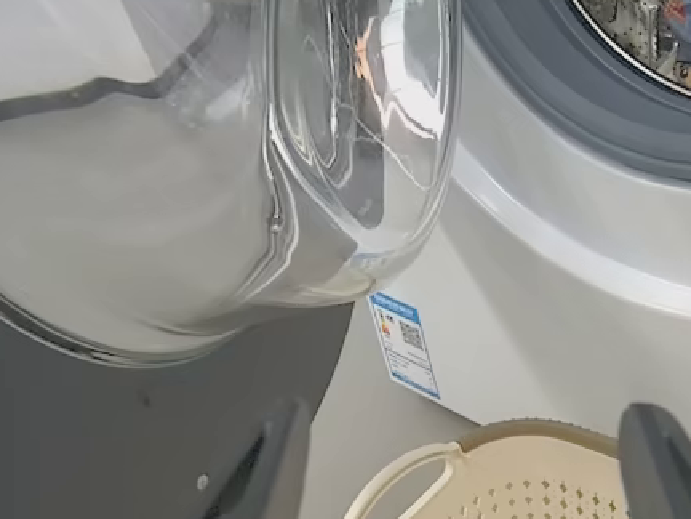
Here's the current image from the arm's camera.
Work out how far the spot at (439, 511) is from the camera's viewpoint. Report lengths in inches. Answer: 18.4 inches.
Judging from the image, how far is the spot at (519, 114) from the spot at (560, 478)? Report lengths in inches. Answer: 8.8 inches.
Between the spot at (515, 298) and the spot at (447, 358), how far is it? Report lengths in inches. Answer: 4.9 inches.
What's the as-the-crow-flies distance from the spot at (531, 249) to the spot at (439, 511)? Report lengths in inches. Answer: 6.7 inches.
Camera distance of the spot at (519, 114)? Report lengths in inches. Answer: 17.9 inches.
Along the viewing direction, how far away is the spot at (447, 358)? Report lengths in inches. Answer: 24.6 inches.
